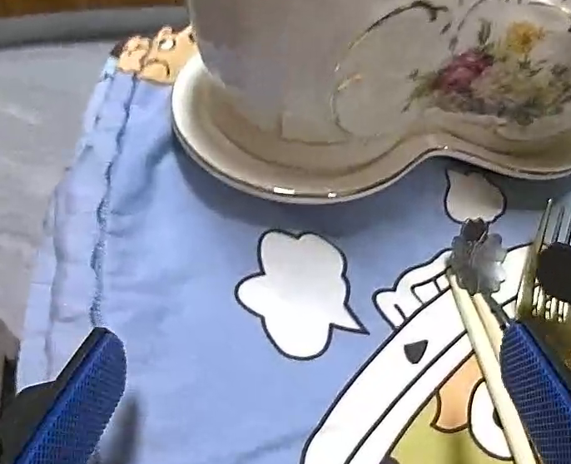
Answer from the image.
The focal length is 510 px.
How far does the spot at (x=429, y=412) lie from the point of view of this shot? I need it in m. 0.149 m
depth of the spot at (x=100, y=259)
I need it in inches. 6.4 in
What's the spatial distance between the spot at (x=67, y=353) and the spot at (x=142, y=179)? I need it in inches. 2.8 in
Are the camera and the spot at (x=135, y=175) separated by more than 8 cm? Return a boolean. true
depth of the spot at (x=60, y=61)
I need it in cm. 100.5 cm
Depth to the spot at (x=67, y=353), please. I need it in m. 0.144 m
